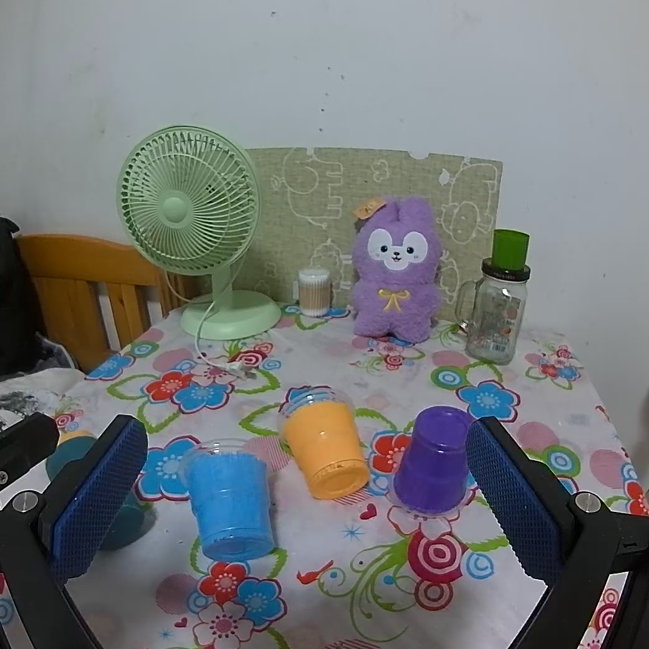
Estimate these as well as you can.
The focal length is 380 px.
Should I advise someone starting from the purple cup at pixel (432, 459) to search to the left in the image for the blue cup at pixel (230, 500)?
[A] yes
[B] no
[A] yes
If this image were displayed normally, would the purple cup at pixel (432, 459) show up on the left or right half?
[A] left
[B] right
[B] right
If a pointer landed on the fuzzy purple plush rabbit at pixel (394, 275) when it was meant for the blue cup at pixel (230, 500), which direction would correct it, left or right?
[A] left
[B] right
[A] left
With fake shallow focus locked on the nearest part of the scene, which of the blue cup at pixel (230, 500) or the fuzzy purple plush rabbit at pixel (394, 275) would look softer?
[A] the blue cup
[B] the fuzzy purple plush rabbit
[B] the fuzzy purple plush rabbit
